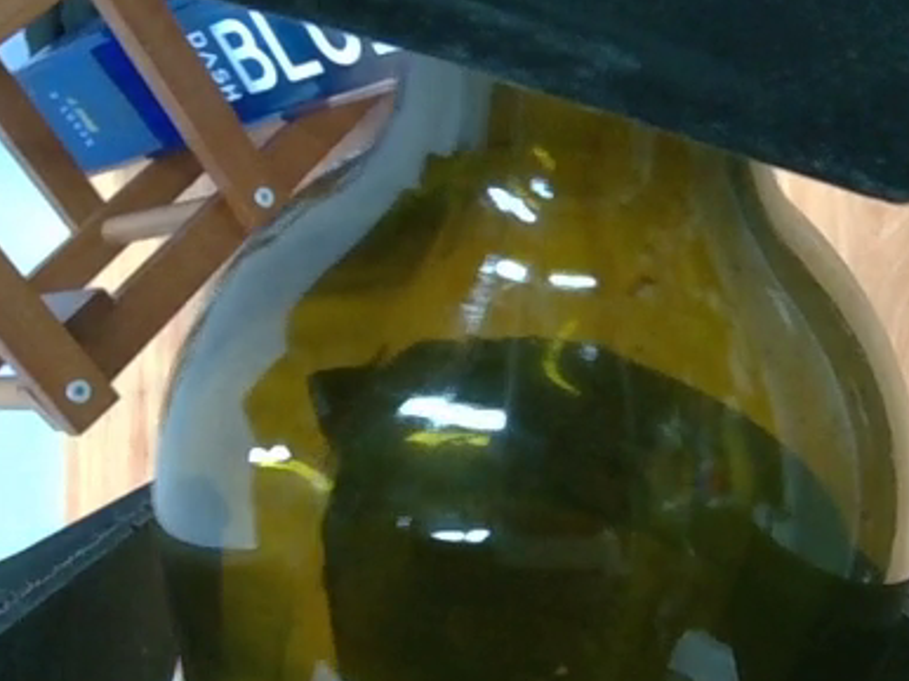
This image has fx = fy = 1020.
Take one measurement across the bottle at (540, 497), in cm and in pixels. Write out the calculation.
True size ≈ 7.4 cm
Endpoints: (154, 497), (903, 497)
Apparent size = 903 - 154 = 749 px
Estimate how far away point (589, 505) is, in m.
0.084
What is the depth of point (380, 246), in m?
0.088
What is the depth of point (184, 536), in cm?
10.0
